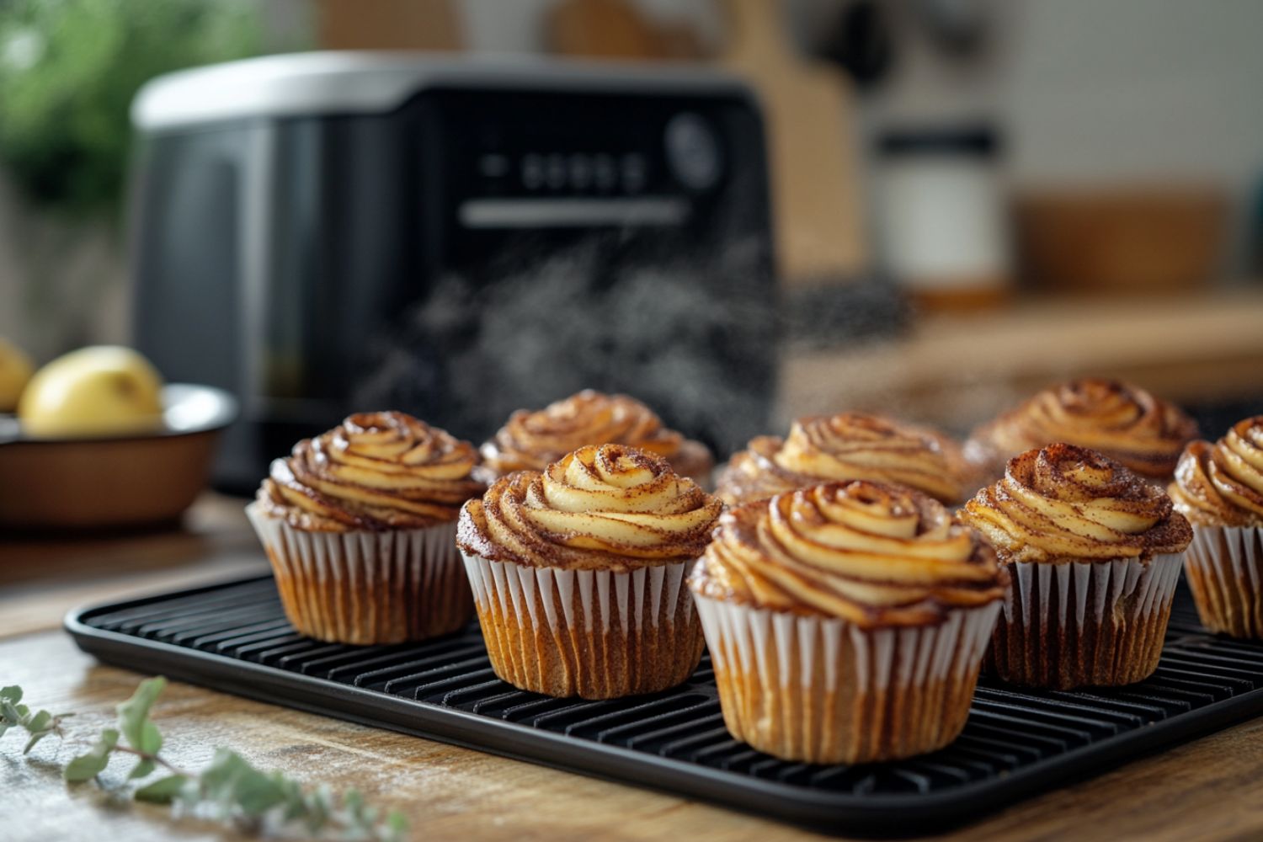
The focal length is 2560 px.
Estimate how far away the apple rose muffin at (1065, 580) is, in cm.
70.8
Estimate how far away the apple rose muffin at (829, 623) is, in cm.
63.2
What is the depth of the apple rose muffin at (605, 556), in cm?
70.6
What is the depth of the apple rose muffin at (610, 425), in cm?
83.3
